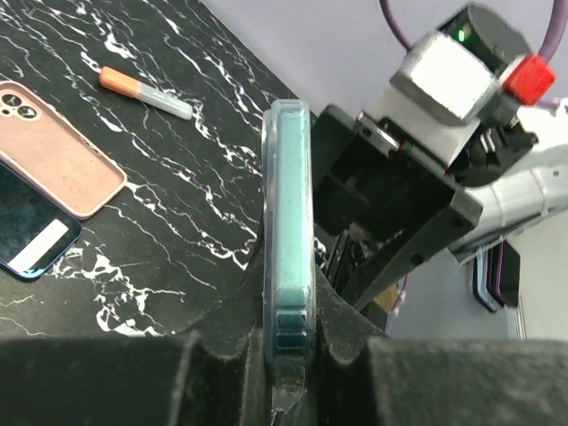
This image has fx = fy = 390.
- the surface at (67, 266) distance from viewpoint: 35.9 cm
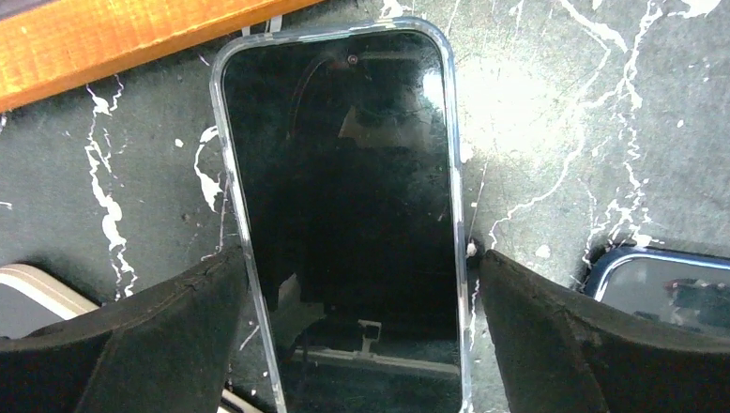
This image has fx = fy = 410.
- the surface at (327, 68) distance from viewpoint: 12.4 cm
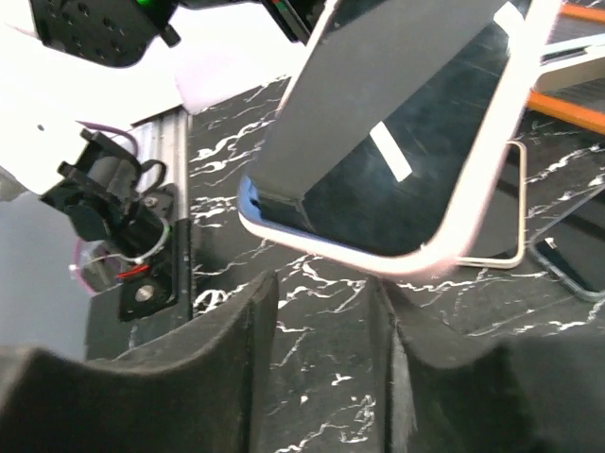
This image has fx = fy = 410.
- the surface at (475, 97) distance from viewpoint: 9.2 cm
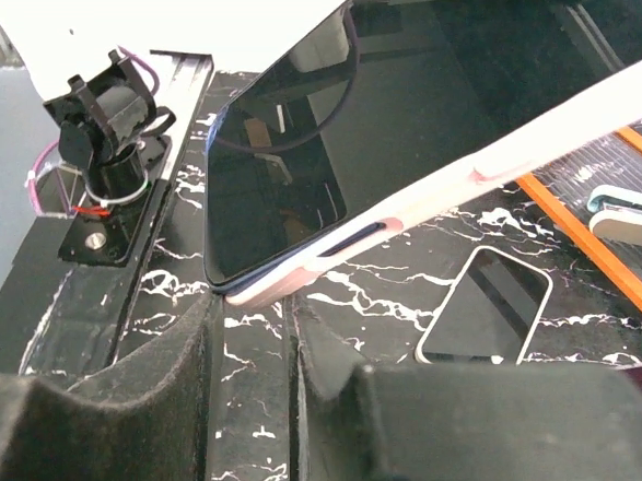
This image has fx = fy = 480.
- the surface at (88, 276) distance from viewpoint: 43.4 cm
